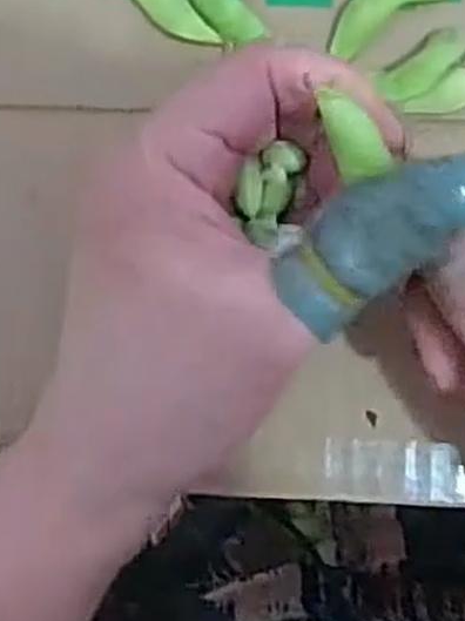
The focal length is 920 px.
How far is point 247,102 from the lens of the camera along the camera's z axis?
0.710 ft

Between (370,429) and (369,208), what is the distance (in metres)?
0.104

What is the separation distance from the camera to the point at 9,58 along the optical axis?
0.286 metres

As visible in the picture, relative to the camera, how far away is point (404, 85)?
269 millimetres

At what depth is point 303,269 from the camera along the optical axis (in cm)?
20.3

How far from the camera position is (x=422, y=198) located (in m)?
0.193

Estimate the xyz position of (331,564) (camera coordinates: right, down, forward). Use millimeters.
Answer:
(51, 130, 501)

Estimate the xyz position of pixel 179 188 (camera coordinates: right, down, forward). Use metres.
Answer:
(-0.012, -0.029, 0.212)

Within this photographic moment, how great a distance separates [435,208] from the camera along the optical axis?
0.192 meters

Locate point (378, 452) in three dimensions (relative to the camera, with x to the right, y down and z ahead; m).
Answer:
(0.043, 0.041, 0.282)

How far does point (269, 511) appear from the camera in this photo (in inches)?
21.19

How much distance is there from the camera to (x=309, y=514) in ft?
1.776

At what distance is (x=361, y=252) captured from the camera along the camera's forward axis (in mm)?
198

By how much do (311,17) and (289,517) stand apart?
1.077 feet
